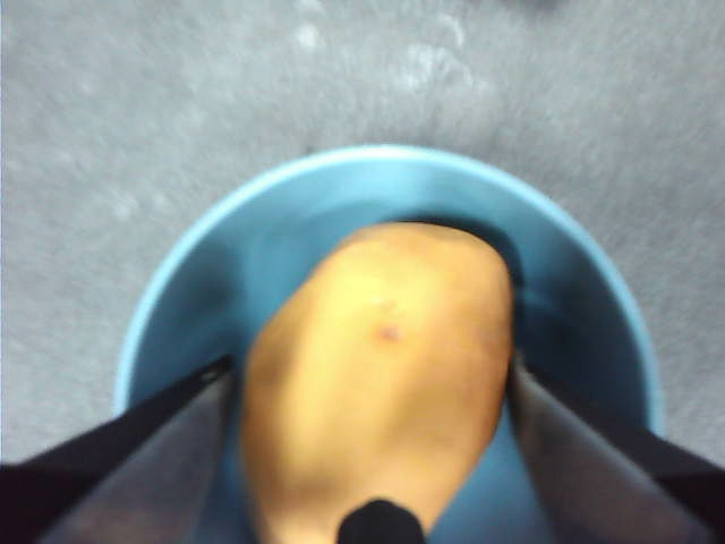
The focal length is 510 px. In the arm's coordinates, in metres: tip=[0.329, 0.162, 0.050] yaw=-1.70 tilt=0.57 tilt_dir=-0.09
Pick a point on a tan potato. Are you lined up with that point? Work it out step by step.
Tan potato: at (385, 341)
Going straight down, the gripper lands at: (371, 368)
Error right in the image ≈ 0.003 m
Error up in the image ≈ 0.005 m
Image right, in the arm's axes = (cos(yaw), sin(yaw)) = (cos(-1.70), sin(-1.70)) = (-0.129, -0.992)
Image up, in the arm's axes = (-sin(yaw), cos(yaw)) = (0.992, -0.129)
Move = error right × image right + error up × image up = 0.003 × (-0.129, -0.992) + 0.005 × (0.992, -0.129) = (0.005, -0.004) m
New position = tip + move = (0.329, 0.162) + (0.005, -0.004) = (0.334, 0.158) m
Length of the move = √(0.005² + (-0.004)²) = 0.006 m
Lined up (within 0.02 m)? 0.006 < 0.02, so yes
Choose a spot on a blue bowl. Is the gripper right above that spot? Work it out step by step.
Blue bowl: at (341, 193)
Going straight down, the gripper lands at: (371, 368)
Error right in the image ≈ -0.008 m
Error up in the image ≈ 0.046 m
Image right, in the arm's axes = (cos(yaw), sin(yaw)) = (cos(-1.70), sin(-1.70)) = (-0.129, -0.992)
Image up, in the arm's axes = (-sin(yaw), cos(yaw)) = (0.992, -0.129)
Move = error right × image right + error up × image up = -0.008 × (-0.129, -0.992) + 0.046 × (0.992, -0.129) = (0.047, 0.002) m
New position = tip + move = (0.329, 0.162) + (0.047, 0.002) = (0.376, 0.164) m
Length of the move = √(0.047² + 0.002²) = 0.047 m
Lined up (within 0.02 m)? 0.047 ≥ 0.02, so no
